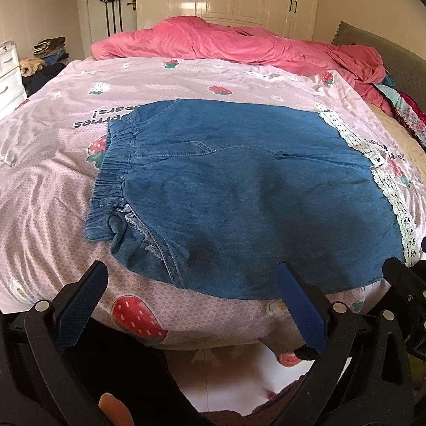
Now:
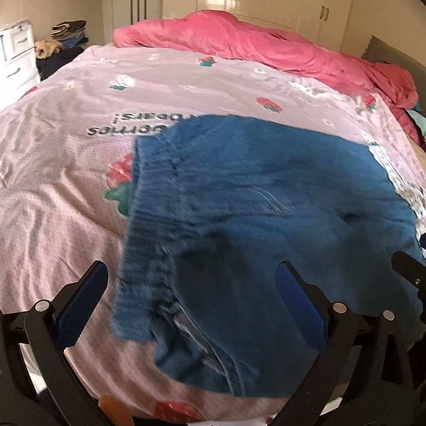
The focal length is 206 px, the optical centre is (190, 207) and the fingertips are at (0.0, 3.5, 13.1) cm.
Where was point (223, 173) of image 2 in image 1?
[168, 135]
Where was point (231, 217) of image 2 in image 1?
[170, 158]
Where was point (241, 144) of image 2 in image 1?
[184, 116]
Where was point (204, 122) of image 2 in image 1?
[158, 106]
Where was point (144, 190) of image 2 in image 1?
[111, 149]
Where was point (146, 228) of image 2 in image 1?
[110, 168]
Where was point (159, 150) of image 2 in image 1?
[124, 128]
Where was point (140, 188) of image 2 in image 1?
[109, 149]
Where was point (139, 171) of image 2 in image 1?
[110, 142]
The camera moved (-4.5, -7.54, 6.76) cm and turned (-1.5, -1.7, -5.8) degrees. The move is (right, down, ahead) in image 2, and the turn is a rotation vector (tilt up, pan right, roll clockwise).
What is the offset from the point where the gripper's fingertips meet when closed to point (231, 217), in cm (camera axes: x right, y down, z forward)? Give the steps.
In image 1: (170, 158)
Lens distortion: small
With the camera's turn undone = (170, 158) rotated by (1.5, 1.7, 5.8) degrees = (181, 151)
Disparity in y = 151 - 217 = -66 px
Pixels from centre = 151 - 207 = -56 px
Depth = (focal length × move down - pixels from centre × move ahead) / disparity = (206 × (-7.54) - (-56) × 6.76) / (-66) = (-1553.24 - (-378.56)) / (-66) = -1174.68 / (-66) = 17.8 cm
Right of the camera = (x - centre x) × depth / focal length = (231 - 190) × 17.8 / 206 = 3.5 cm
Down from the camera = (y - centre y) × depth / focal length = (217 - 207) × 17.8 / 206 = 0.9 cm
From the fingertips = (right, down, depth) - fingertips = (3.5, 0.9, 17.8) - (0.0, 3.5, 13.1) = (3.5, -2.6, 4.7) cm
Between the fingers? no
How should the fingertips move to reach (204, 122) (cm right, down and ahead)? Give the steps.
In image 1: (158, 106)
Lens distortion: too large to triangulate
Depth by eye ≈ 24.3 cm
Right of the camera ≈ 1.8 cm
Down from the camera ≈ -10.6 cm
From the fingertips = (right, down, depth) - fingertips = (1.8, -10.6, 24.3) - (0.0, 3.5, 13.1) = (1.8, -14.1, 11.2) cm
Between the fingers? no
